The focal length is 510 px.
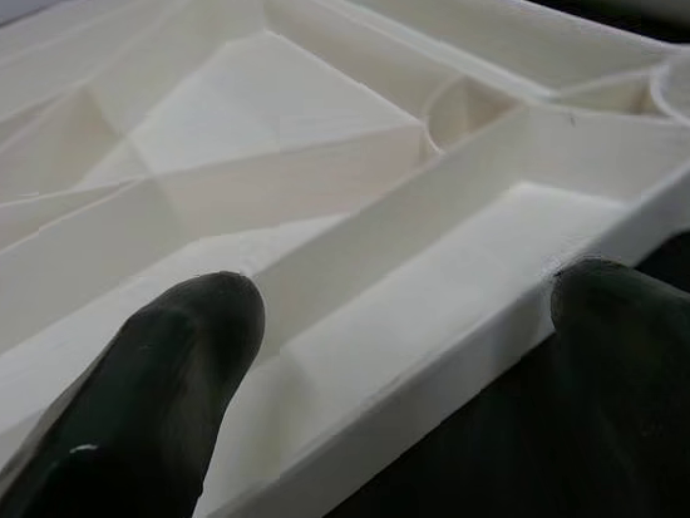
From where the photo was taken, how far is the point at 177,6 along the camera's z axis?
257 mm

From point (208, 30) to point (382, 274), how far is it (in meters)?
0.19

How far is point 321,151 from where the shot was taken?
160 mm

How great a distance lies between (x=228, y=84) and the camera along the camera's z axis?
23.4cm

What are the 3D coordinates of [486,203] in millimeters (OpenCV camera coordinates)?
(41, -16, 145)

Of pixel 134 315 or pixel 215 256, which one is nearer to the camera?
pixel 134 315

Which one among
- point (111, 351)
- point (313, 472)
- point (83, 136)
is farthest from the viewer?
point (83, 136)

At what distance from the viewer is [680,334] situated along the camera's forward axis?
6.6cm

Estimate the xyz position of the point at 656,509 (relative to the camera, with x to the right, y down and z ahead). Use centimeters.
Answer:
(4.3, 3.4, 6.7)

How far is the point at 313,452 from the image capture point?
0.09 meters

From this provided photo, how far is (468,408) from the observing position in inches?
4.65

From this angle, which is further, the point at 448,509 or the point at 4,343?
the point at 4,343

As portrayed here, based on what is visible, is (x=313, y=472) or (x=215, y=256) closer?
(x=313, y=472)

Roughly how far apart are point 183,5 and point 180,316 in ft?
0.77

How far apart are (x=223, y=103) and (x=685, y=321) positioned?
200mm

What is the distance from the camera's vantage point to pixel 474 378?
11.3 cm

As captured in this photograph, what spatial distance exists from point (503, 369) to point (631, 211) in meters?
0.05

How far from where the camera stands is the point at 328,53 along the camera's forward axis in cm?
22.7

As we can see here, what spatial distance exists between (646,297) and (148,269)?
0.14m

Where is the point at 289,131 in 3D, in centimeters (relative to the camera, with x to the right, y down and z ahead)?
(-2.1, -4.9, 19.5)

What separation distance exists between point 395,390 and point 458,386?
2.0 centimetres

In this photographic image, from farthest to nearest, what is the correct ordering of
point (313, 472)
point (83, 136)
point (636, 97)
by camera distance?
point (83, 136), point (636, 97), point (313, 472)

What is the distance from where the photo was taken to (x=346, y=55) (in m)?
0.22
